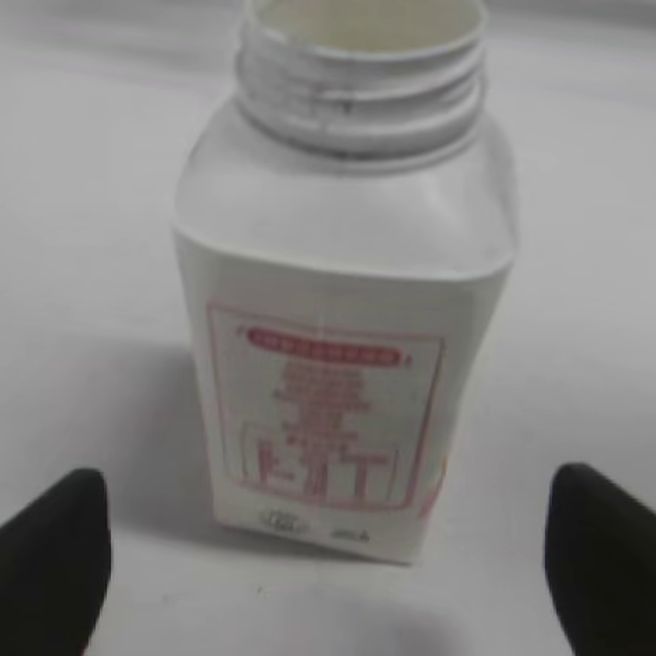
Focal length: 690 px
The distance from the camera to the bottle near <356, 386> comes out to 4.3in.
I need to move sideways to line up with the bottle near <356, 386>, and the move is 0.2in to the right.
The gripper-frame vertical offset from the gripper line to the bottle near <356, 386> comes out to 0.9in up.
